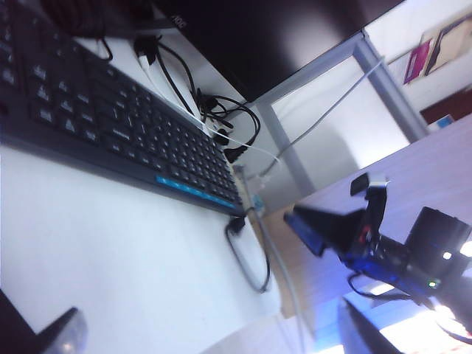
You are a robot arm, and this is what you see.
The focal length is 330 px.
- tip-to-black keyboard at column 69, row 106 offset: left 5 inches, then up 0 inches, then forward 7 inches
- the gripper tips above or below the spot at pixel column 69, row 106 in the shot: below
